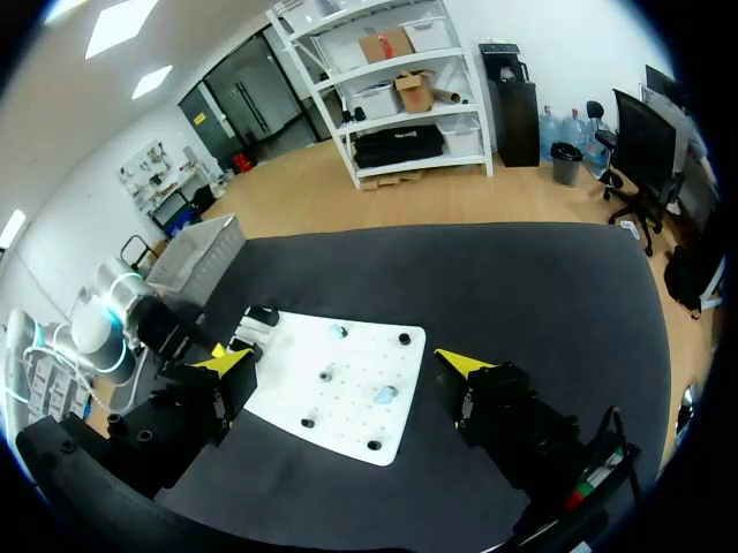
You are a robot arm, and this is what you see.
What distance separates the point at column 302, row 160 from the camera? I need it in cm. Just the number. 318.5
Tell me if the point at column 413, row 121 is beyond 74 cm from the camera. yes
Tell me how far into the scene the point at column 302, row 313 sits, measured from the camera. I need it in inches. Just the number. 14.0
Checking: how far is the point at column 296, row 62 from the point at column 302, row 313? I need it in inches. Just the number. 72.4
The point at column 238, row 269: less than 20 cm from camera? no
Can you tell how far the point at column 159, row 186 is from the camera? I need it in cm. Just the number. 307.5
